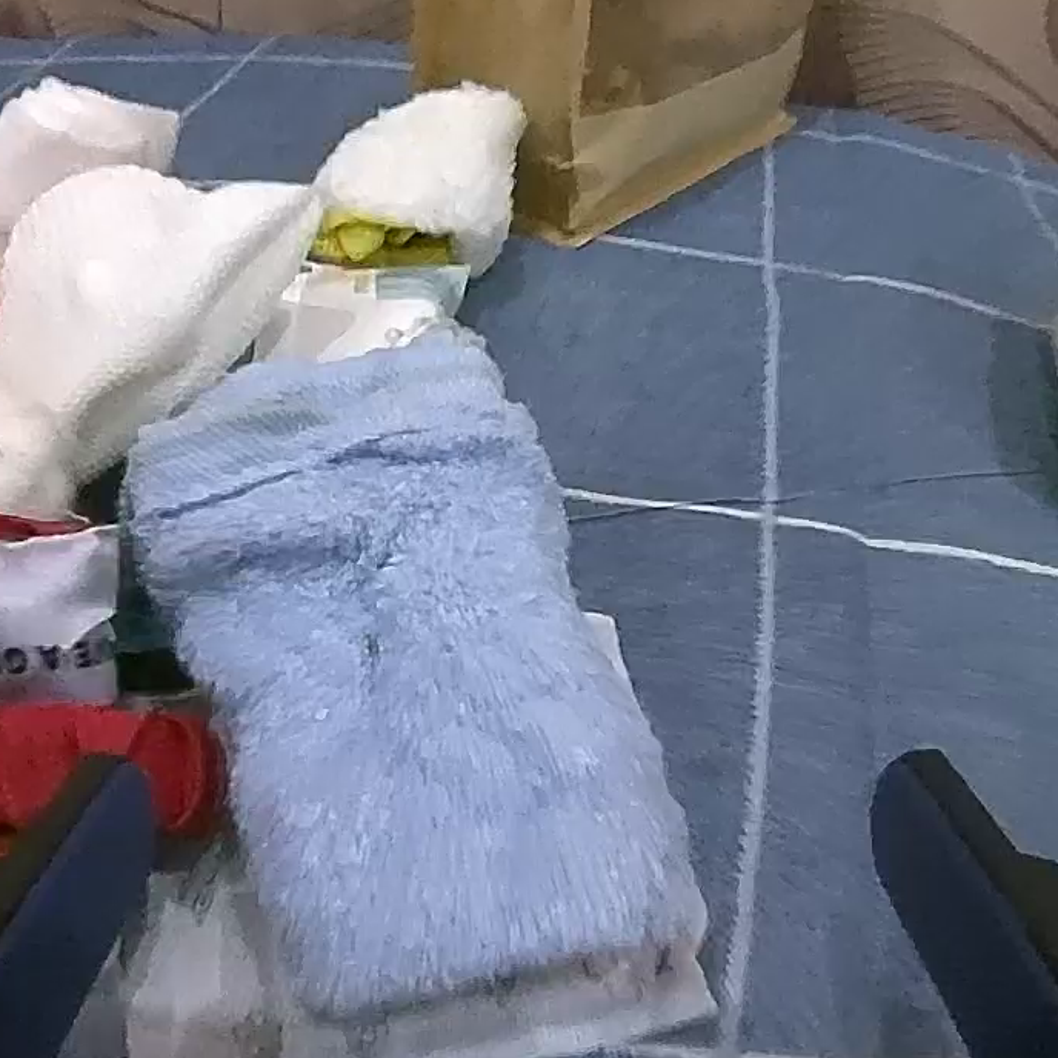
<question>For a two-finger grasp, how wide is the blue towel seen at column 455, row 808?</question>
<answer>2.2 inches</answer>
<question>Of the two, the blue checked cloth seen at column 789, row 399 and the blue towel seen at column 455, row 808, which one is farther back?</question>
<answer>the blue checked cloth</answer>
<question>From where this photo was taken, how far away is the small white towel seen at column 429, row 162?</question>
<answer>10.1 inches</answer>
